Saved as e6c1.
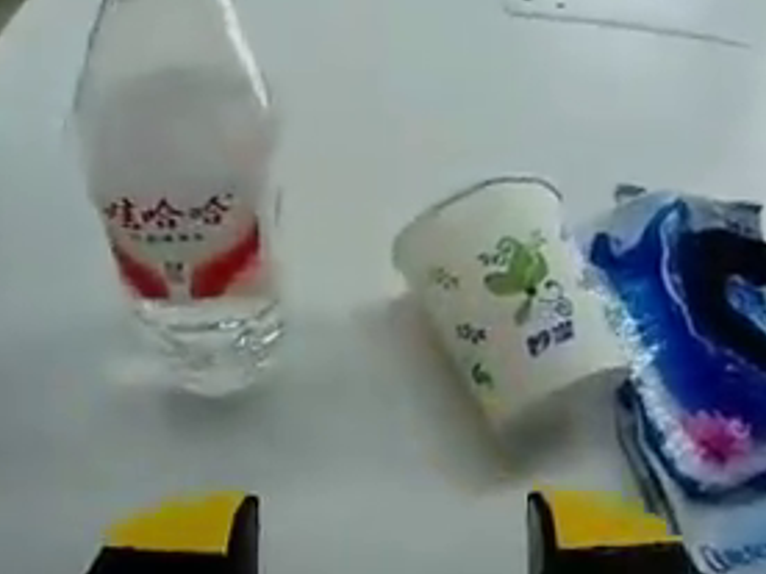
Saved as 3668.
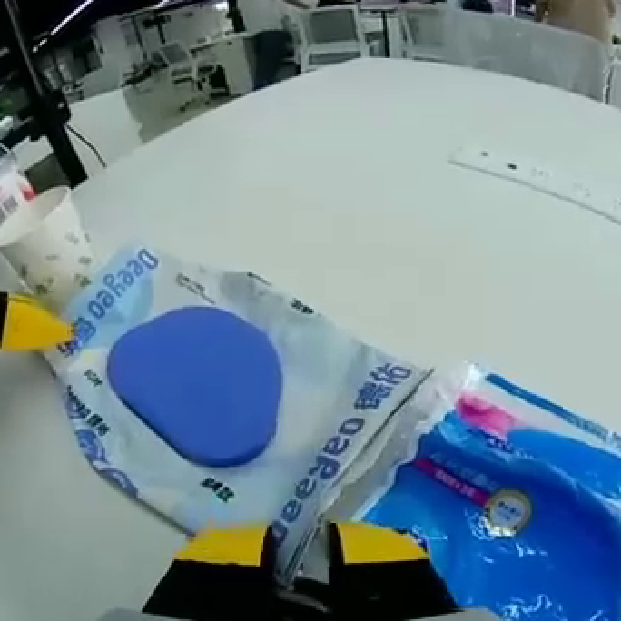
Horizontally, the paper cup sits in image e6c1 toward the right.
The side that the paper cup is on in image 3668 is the left.
